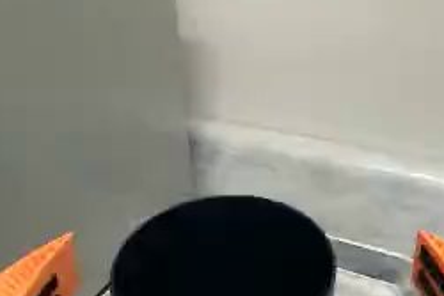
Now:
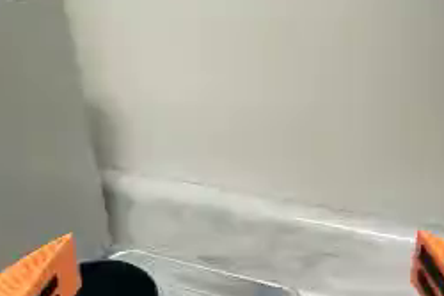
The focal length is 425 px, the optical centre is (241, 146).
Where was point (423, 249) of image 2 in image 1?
on the gripper
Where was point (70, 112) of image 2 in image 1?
[164, 33]
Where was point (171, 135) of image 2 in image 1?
[269, 74]
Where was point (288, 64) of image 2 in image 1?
out of view
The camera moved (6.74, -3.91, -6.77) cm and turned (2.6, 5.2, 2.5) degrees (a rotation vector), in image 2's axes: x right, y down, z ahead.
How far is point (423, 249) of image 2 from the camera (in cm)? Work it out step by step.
Match in image 1: it moves with the camera, so can't triangulate
Estimated depth: about 17.1 cm
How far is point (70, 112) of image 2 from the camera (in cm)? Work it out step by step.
Match in image 1: (164, 33)
Lens distortion: small
Without the rotation = (164, 33) rotated by (-2.6, -5.2, -2.5) degrees = (120, 56)
Parallax in y = 56 - 112 = -56 px
Pixels from centre = 56 - 146 = -90 px
Depth = (focal length * move down - pixels from centre * move ahead) / parallax = (425 * (-3.91) - (-90) * (-6.77)) / (-56) = (-1661.75 - 609.3) / (-56) = -2271.05 / (-56) = 40.6 cm
